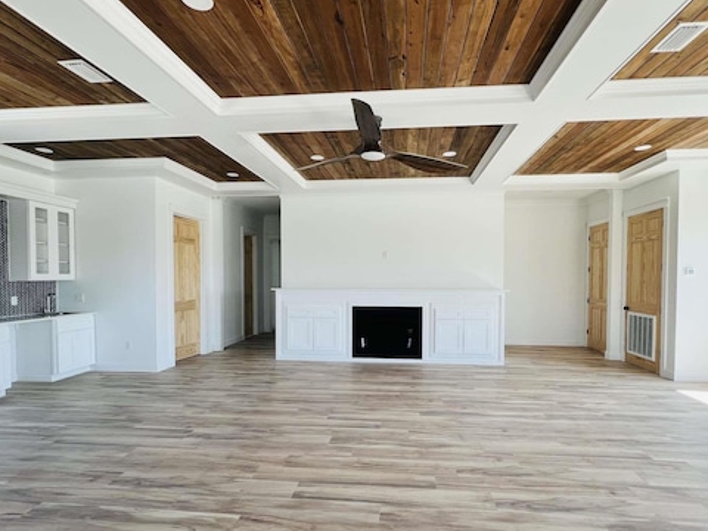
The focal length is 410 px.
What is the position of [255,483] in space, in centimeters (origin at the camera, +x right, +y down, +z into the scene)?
(-62, 140, 257)

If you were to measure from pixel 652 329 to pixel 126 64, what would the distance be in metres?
6.52

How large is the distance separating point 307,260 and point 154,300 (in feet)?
7.62

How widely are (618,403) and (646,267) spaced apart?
8.34 feet

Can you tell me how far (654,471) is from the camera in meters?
2.60

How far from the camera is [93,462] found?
2.92m

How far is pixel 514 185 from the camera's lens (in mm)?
6084

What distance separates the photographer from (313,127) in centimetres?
370

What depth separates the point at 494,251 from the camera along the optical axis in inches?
250

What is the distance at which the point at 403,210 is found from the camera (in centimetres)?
656

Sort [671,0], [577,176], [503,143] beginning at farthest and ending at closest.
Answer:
[577,176] > [503,143] > [671,0]

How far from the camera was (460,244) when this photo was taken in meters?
6.43

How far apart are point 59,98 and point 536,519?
4523 millimetres

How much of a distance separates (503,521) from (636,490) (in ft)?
3.19

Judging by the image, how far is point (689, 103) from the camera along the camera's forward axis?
312 cm

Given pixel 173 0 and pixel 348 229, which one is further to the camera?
pixel 348 229

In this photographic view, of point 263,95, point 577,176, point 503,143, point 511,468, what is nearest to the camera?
point 511,468

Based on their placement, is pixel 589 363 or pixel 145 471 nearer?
pixel 145 471

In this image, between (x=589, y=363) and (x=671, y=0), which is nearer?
(x=671, y=0)

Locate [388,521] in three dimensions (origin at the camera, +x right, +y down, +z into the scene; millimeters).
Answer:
(191, 1393, 2132)

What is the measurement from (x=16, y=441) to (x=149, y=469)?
140 cm

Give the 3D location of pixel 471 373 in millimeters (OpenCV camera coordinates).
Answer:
(1596, 1480, 5380)

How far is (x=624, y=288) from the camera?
20.3ft
